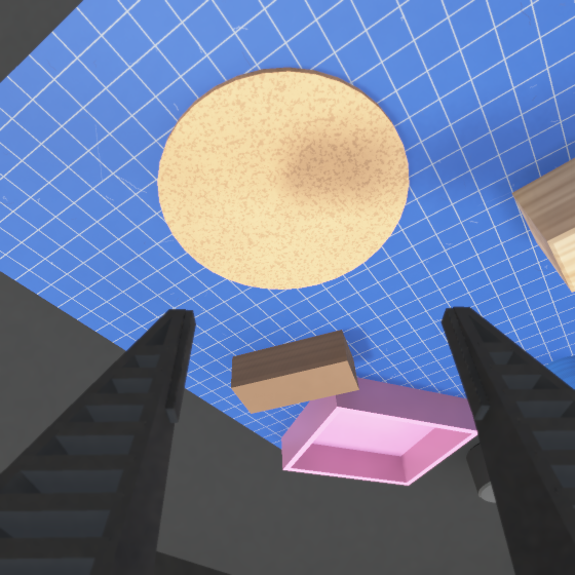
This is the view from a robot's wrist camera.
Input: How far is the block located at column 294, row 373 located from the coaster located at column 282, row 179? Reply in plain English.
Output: Around 0.106m.
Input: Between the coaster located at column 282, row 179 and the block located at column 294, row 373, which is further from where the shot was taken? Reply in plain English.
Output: It would be the block.
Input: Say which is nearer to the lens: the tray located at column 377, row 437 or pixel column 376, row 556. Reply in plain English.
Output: the tray located at column 377, row 437
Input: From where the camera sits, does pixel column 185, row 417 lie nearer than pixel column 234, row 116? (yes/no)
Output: no
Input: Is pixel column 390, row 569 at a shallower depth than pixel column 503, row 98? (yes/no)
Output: no
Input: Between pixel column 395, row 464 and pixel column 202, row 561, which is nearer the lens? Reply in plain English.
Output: The closer one is pixel column 395, row 464.
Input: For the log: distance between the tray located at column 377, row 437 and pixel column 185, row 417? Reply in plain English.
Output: My estimate is 0.138m.
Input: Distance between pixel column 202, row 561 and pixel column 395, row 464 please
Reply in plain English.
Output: About 0.320m, straight-line.
